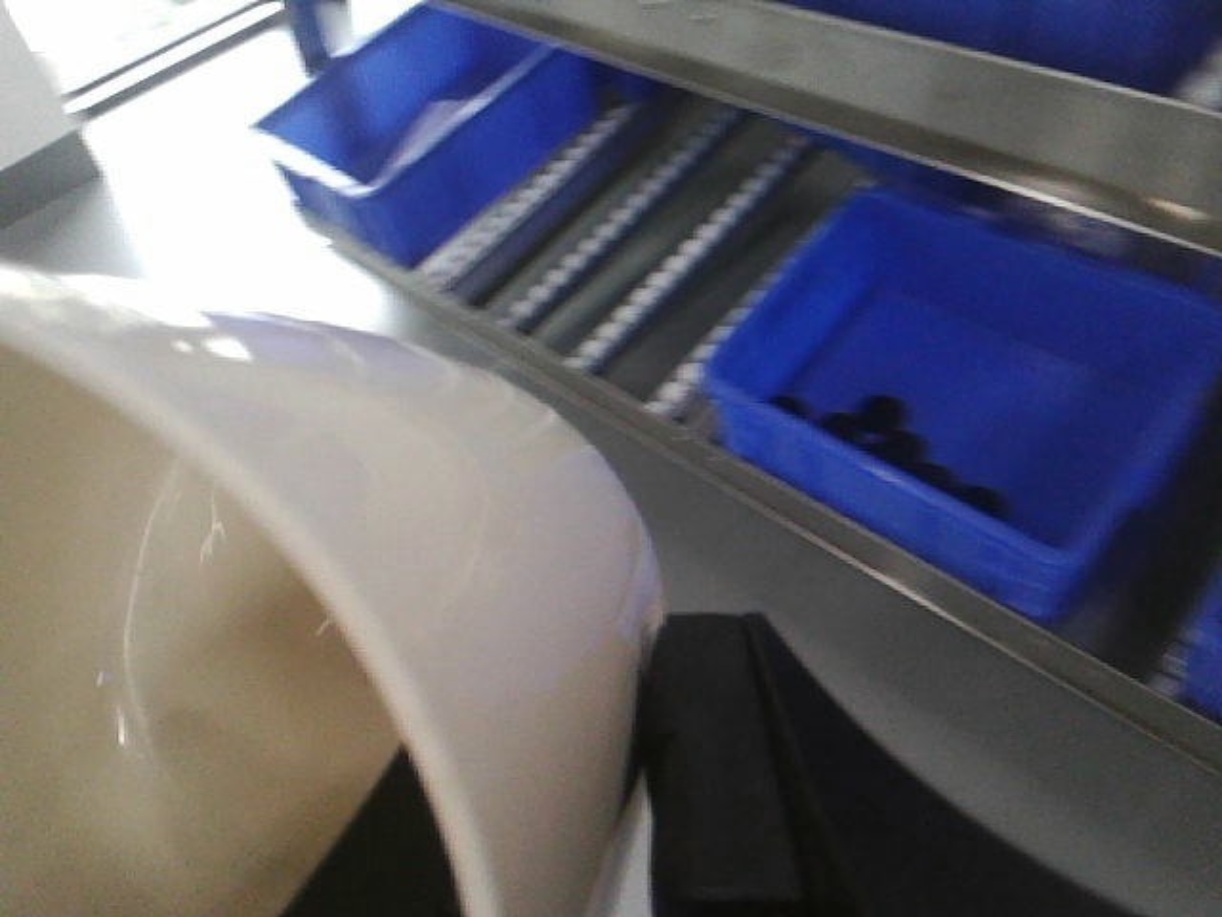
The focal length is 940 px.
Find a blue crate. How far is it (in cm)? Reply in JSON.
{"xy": [1054, 373], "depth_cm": 105.9}
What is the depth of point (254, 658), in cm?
18.2
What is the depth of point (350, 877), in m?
0.080
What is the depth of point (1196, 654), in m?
0.825
